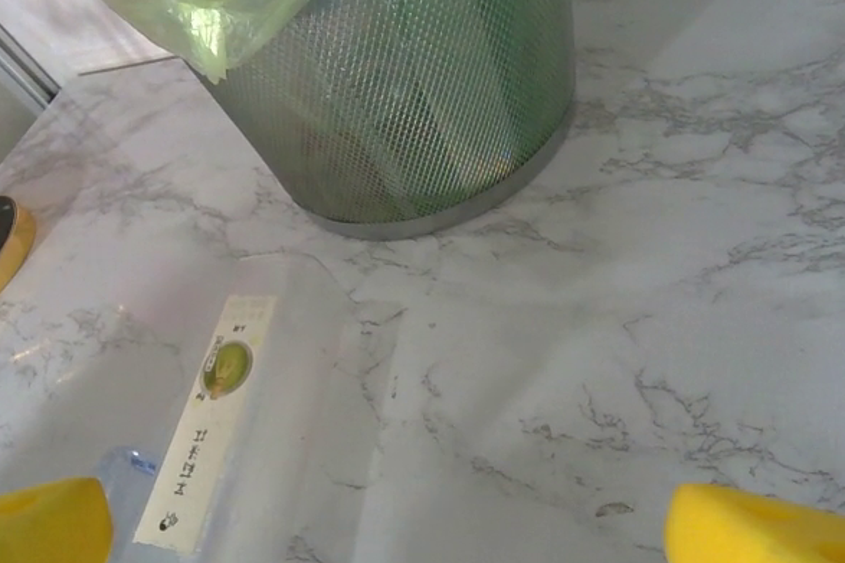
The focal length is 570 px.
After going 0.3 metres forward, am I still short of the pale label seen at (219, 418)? no
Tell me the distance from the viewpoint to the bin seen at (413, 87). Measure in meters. about 0.262 metres
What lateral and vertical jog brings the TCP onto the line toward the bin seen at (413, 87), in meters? right by 0.011 metres; up by 0.049 metres
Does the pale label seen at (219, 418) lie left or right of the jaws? left
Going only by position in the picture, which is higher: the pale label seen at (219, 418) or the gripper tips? the pale label seen at (219, 418)
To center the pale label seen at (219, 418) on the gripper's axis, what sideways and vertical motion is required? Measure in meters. left by 0.076 metres; down by 0.086 metres
